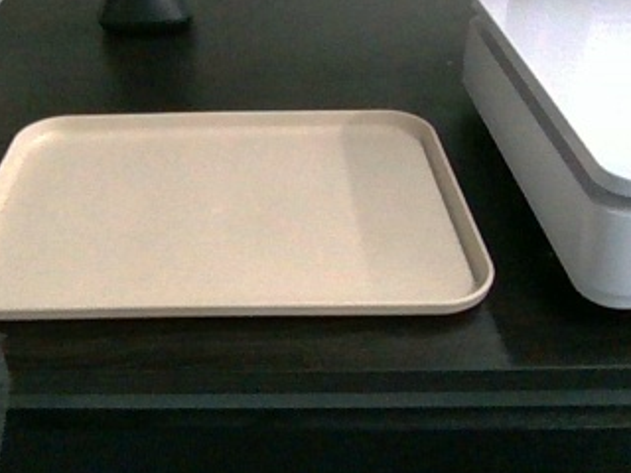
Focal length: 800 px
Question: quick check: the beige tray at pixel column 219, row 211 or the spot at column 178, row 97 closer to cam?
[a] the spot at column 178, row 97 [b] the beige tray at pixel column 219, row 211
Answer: [b] the beige tray at pixel column 219, row 211

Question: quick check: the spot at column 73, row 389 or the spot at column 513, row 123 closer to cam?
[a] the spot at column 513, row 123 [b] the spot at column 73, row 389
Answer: [b] the spot at column 73, row 389

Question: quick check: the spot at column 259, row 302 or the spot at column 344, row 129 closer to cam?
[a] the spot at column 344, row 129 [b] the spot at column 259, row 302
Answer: [b] the spot at column 259, row 302

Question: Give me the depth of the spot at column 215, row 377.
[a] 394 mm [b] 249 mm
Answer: [a] 394 mm

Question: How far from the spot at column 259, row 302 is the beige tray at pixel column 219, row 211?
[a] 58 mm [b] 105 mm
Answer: [b] 105 mm

